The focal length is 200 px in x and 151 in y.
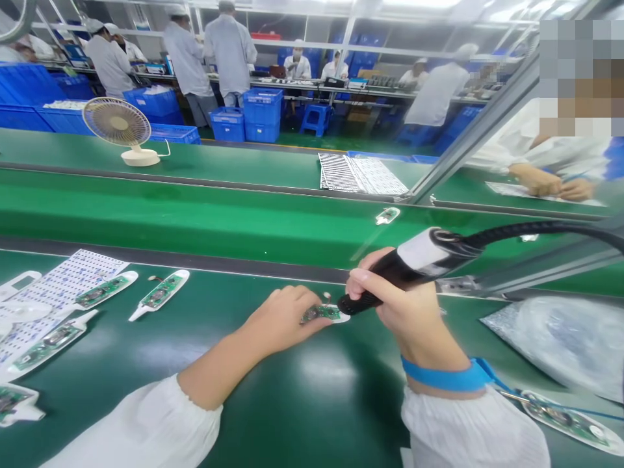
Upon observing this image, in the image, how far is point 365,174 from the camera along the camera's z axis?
2.499 ft

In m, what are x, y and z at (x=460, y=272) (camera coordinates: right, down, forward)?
(0.267, 0.093, 0.419)

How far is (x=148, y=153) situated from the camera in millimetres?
598

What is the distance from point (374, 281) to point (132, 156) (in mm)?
845

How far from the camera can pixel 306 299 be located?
0.30 metres

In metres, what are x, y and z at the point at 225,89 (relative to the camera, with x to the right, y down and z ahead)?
(-1.203, -2.644, 2.576)

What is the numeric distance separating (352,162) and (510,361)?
2.631 ft

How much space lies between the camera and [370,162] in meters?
0.86

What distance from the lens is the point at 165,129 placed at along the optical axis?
71.06 inches

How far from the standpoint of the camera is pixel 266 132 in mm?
2651

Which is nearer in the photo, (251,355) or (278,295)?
(251,355)

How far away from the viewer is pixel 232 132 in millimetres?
2497

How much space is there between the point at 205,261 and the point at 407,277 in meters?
0.34

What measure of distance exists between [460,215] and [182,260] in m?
1.49

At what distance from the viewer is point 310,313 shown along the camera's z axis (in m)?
0.33

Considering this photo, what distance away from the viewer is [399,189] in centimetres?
70.4

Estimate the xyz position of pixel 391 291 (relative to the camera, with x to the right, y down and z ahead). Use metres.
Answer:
(0.069, 0.069, 0.195)

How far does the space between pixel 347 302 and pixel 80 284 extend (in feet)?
1.48

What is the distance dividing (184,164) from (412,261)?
0.87 metres
